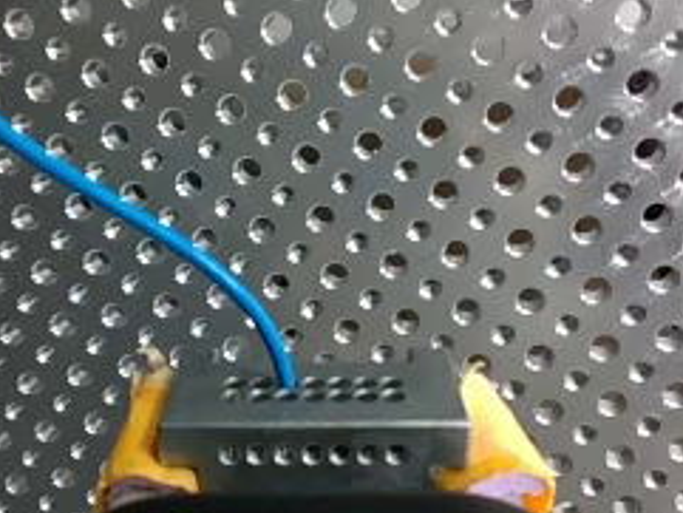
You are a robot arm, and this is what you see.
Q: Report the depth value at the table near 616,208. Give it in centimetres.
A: Somewhere near 27 cm.
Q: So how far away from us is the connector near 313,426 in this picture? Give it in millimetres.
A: Close to 108 mm.
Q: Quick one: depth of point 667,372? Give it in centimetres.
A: Somewhere near 28 cm.
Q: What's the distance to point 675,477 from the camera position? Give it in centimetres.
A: Maybe 29 cm.
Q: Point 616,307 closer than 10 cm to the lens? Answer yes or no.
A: no
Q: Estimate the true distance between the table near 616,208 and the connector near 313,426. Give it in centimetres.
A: Best guess: 18 cm.
